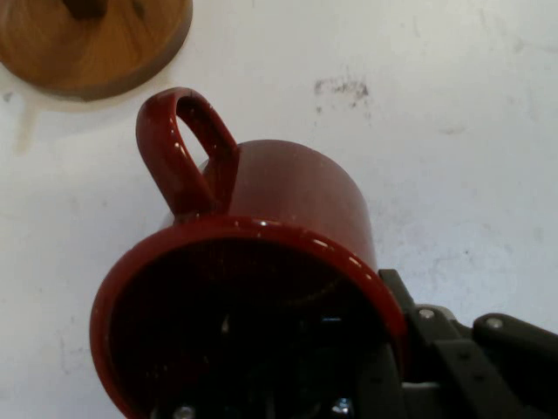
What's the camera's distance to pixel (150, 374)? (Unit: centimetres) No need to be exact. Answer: Pixel (150, 374) sits about 16 centimetres away.
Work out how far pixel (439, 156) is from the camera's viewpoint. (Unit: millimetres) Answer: 309 millimetres from the camera.
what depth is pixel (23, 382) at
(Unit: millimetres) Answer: I'd estimate 301 millimetres.
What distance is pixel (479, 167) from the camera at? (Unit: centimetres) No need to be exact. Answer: I'd estimate 30 centimetres.
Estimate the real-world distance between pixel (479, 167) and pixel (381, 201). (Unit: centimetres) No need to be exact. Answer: Roughly 6 centimetres in a straight line.
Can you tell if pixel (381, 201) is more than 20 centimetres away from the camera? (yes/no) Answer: Yes
